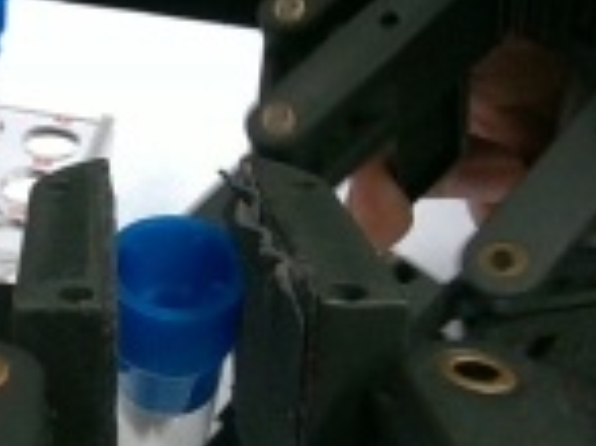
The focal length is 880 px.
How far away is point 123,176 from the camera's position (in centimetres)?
36.7

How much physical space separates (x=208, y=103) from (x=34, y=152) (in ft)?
0.576

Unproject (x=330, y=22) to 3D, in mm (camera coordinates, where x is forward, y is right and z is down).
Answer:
(151, 5, -33)

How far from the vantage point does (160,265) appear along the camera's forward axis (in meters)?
0.091

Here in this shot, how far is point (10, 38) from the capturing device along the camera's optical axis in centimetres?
43.5

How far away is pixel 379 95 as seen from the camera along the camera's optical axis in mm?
144

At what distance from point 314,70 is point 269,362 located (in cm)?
6.7

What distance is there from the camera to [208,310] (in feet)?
0.291

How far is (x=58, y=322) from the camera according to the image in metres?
0.074

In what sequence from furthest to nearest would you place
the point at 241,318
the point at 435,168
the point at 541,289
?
1. the point at 435,168
2. the point at 541,289
3. the point at 241,318

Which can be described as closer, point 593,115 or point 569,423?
point 569,423

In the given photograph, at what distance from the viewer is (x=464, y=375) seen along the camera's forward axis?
76 mm

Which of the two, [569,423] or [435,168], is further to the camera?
[435,168]

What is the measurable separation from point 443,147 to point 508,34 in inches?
0.98

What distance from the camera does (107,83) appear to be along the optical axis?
16.53 inches

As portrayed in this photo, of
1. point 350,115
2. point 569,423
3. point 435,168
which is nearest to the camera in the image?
point 569,423

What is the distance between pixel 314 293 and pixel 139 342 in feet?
0.064

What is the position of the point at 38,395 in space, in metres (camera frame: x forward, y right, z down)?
(0.067, -0.020, 0.014)

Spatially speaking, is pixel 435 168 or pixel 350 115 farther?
pixel 435 168

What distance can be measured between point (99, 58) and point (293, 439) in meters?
0.383

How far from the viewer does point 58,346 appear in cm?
7.4

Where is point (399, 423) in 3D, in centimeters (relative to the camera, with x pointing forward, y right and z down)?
(7.4, 0.7, 1.6)
